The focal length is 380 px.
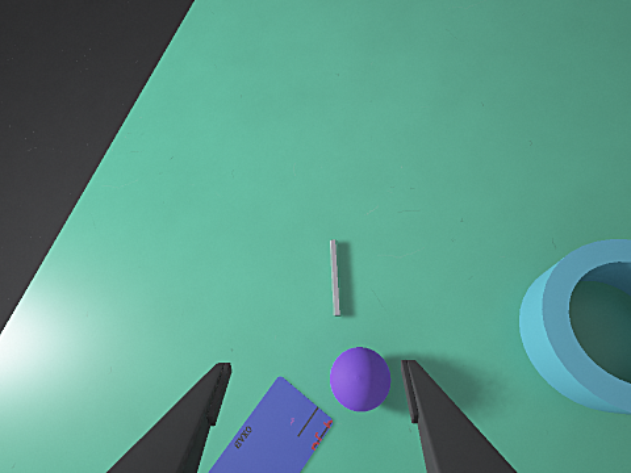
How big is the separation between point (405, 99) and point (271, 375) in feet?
0.929

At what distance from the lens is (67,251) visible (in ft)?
1.251

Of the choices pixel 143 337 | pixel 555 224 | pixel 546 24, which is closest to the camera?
pixel 555 224

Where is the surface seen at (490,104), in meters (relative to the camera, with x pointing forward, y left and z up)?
(0.354, -0.166, 0.125)

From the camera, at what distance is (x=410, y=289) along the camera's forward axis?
30.5cm

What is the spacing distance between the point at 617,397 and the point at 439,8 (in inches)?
15.56

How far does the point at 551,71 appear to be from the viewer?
13.99 inches

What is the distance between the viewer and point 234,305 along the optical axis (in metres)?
0.329

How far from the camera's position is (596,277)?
0.274 m

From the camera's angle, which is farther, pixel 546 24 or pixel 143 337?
pixel 546 24

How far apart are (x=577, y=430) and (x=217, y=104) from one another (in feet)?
1.397

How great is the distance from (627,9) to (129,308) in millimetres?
554

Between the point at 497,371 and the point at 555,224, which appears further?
the point at 555,224

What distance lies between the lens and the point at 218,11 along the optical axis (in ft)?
1.550

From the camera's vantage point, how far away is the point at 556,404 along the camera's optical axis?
258 mm

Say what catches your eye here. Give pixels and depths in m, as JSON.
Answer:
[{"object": "ball", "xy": [360, 379], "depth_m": 0.248}, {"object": "card", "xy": [276, 434], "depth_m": 0.284}]

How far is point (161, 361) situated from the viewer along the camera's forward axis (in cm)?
32.3

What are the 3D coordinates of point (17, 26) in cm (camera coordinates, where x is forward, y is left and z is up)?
(177.8, 133.4, 93.9)
